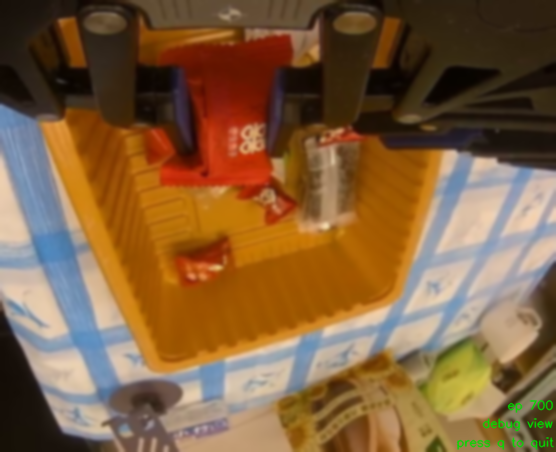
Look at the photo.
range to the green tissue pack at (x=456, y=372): 27 inches
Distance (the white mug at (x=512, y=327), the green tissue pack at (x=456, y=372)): 5 inches
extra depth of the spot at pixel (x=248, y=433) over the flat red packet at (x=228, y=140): 20 inches
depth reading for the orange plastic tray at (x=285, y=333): 13 inches
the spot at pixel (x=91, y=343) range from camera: 14 inches
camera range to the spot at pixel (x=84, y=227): 8 inches
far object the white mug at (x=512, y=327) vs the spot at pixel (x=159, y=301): The white mug at (x=512, y=327)
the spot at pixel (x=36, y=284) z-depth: 11 inches
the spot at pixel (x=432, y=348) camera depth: 27 inches
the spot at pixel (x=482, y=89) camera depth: 3 inches
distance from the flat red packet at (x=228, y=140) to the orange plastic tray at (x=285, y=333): 9 inches
